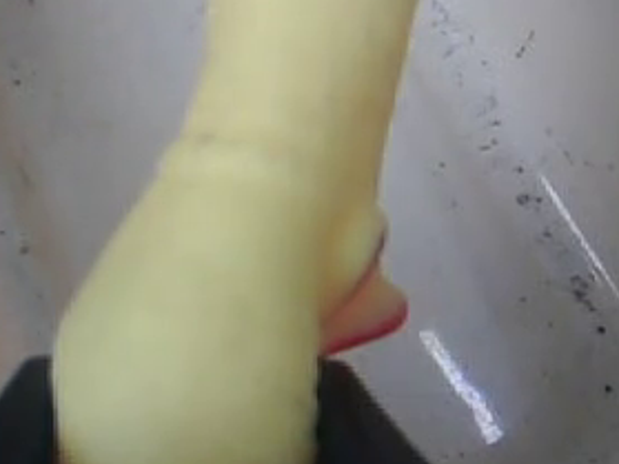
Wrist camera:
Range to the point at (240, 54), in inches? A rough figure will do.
about 4 in
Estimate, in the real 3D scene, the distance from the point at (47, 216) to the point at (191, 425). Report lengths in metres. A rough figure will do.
about 0.19 m
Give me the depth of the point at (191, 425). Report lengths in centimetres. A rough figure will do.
about 9 cm
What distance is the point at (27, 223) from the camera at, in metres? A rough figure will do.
about 0.27 m
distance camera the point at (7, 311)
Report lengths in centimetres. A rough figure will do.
about 26 cm
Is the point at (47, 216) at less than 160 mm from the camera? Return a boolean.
false
